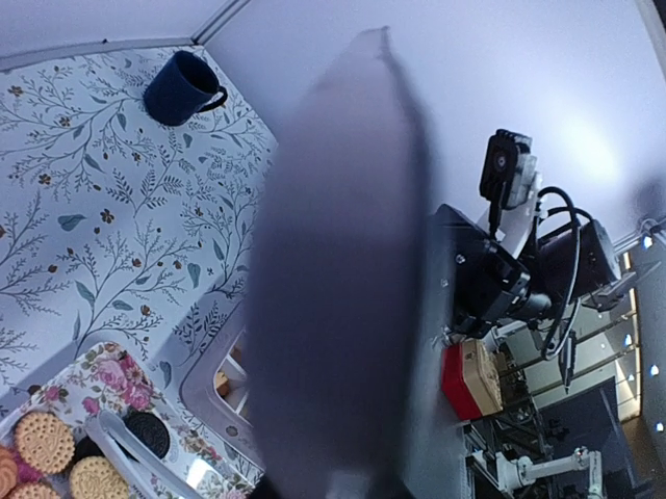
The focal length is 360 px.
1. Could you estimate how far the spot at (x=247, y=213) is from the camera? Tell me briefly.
Maybe 0.550 m.
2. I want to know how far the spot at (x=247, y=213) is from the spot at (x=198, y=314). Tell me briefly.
~0.215 m
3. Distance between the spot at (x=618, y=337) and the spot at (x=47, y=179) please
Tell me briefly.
approx 6.090 m
